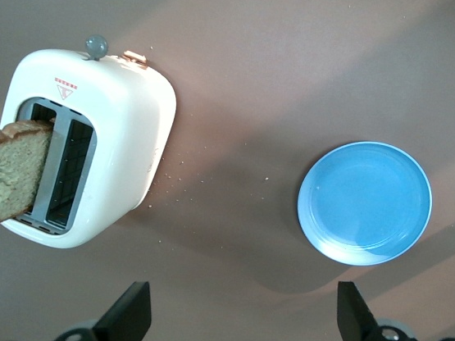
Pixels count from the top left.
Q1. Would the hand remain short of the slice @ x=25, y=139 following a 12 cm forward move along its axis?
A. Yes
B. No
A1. A

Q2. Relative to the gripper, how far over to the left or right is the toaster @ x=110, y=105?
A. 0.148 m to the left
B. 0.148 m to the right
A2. A

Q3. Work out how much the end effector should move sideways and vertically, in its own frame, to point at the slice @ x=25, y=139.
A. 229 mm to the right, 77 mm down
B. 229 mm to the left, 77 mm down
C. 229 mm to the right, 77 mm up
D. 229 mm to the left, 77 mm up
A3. D

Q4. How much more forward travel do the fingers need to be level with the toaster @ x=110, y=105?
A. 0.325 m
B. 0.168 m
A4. B

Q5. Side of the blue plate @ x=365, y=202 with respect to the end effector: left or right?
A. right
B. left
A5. A

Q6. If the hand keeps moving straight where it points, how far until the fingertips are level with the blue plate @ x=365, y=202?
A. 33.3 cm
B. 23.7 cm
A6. A

